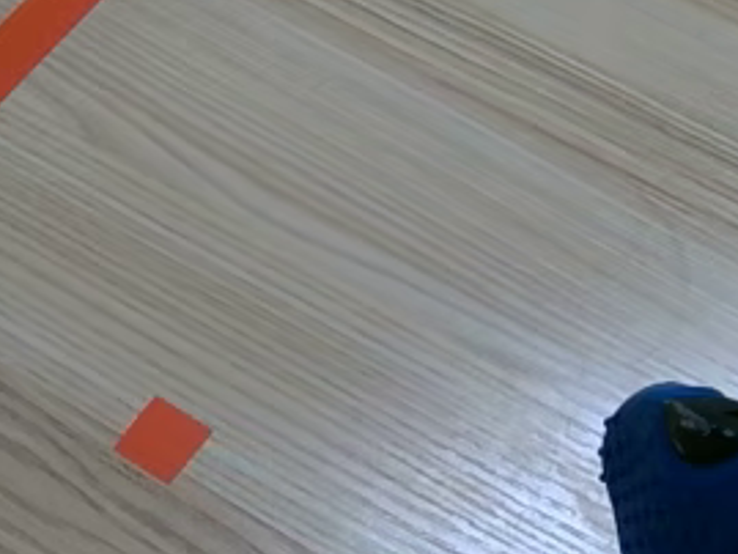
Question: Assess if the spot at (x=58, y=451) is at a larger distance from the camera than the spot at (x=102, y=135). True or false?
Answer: false

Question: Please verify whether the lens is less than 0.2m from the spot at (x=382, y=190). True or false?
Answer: false

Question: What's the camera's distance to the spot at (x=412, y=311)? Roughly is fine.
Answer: 0.33m

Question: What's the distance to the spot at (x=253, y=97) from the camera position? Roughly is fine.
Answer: 0.36m

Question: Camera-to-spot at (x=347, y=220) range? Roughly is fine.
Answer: 0.34m

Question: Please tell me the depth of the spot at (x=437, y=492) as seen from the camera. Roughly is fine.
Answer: 0.30m

